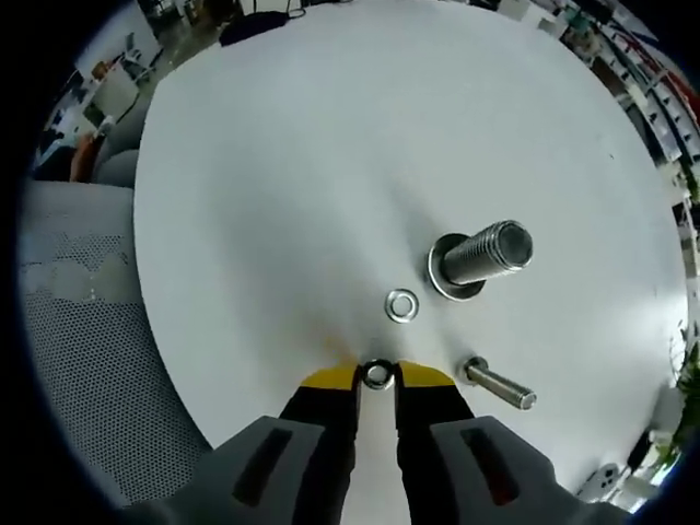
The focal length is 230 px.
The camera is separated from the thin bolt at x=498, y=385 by 0.09 m.
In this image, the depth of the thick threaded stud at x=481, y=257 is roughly 0.08 m.
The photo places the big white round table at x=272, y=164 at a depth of 0.14 m.
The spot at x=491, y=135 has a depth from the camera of 0.15 m.
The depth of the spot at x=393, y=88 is 0.16 m.
